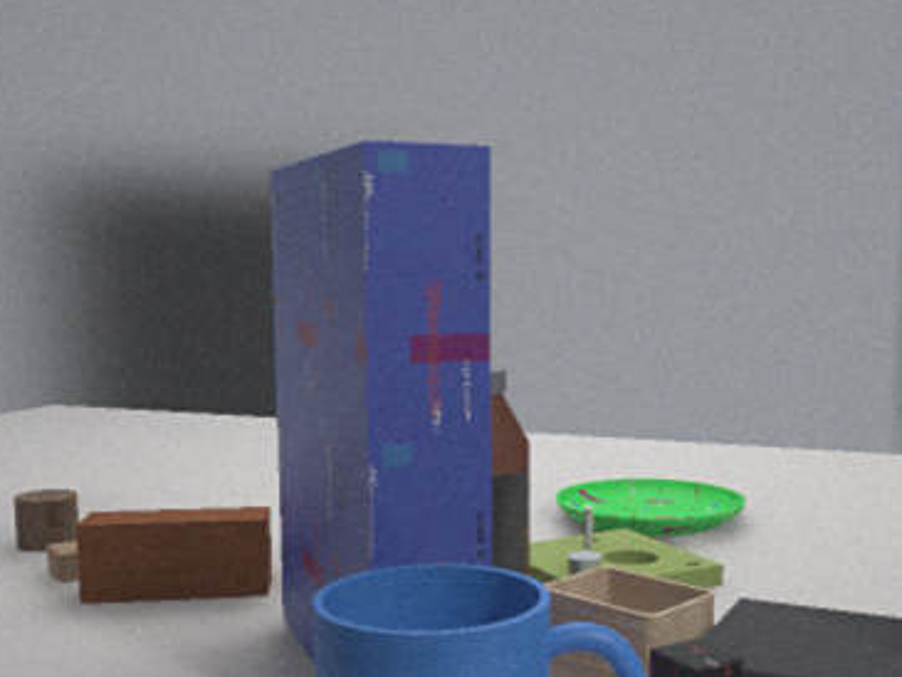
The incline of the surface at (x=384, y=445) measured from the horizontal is 90°.
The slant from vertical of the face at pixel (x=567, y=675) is 0°.
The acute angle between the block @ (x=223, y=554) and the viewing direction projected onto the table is 86°.
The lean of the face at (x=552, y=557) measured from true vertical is 89°.
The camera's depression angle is 4°.
